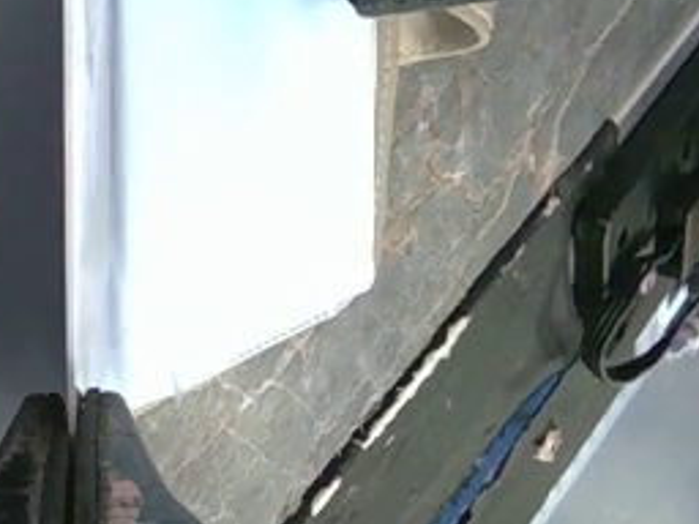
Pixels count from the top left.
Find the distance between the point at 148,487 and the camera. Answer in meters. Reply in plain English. The point at 148,487 sits 0.106 m from the camera.
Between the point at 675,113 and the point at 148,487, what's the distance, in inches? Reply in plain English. The point at 675,113 and the point at 148,487 sit about 11.3 in from each other.
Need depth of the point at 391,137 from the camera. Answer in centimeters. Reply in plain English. The camera is separated from the point at 391,137 by 24.1 cm.
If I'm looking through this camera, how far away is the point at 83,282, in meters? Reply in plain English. The point at 83,282 appears at a camera distance of 0.164 m.
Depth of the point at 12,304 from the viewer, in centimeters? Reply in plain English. The camera sees the point at 12,304 at a depth of 15.2 cm.
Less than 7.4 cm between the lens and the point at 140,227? No
